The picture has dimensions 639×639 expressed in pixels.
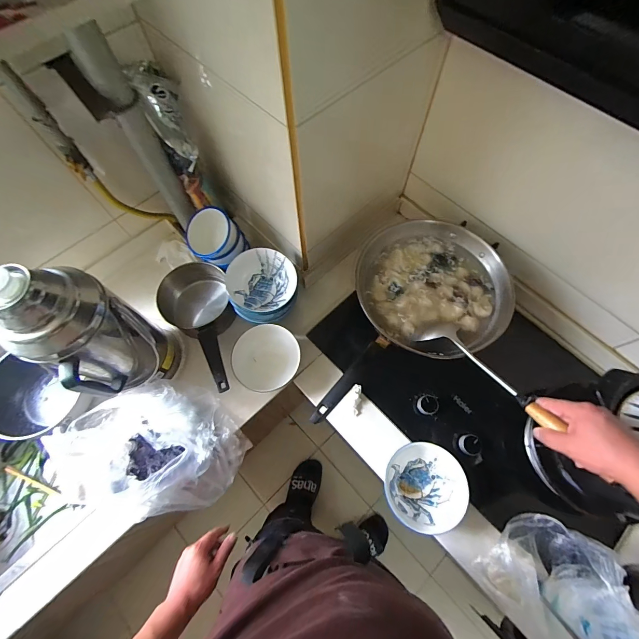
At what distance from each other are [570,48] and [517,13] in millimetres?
78

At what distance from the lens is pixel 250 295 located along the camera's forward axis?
0.761 meters

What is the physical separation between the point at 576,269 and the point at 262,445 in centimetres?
135.0

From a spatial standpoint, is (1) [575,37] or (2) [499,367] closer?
(1) [575,37]

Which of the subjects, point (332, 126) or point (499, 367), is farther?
point (499, 367)

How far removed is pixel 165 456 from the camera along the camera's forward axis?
641mm

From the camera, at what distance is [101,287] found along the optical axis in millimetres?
520

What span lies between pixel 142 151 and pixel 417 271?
1.964 ft

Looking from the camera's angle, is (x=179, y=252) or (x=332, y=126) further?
(x=179, y=252)

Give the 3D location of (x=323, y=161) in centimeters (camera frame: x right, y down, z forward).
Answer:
(0.9, -31.6, 64.6)

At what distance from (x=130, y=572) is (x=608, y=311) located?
177.4cm

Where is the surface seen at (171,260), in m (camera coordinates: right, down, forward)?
(-0.389, -0.155, 0.851)

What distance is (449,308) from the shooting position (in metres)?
0.679

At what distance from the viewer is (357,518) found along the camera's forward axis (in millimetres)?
1390

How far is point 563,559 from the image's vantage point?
58.3 cm

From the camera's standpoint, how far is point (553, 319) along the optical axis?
79.9 cm

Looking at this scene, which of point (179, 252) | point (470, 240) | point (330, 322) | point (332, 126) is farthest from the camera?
point (330, 322)

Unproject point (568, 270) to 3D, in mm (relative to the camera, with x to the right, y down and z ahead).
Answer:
(556, -110, 724)

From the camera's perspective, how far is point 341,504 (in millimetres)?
1397

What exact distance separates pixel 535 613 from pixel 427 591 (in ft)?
3.270

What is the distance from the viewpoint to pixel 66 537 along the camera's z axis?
26.33 inches

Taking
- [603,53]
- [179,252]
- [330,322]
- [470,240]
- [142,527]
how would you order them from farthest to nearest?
[142,527] → [330,322] → [179,252] → [470,240] → [603,53]

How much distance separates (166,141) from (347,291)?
0.512 meters
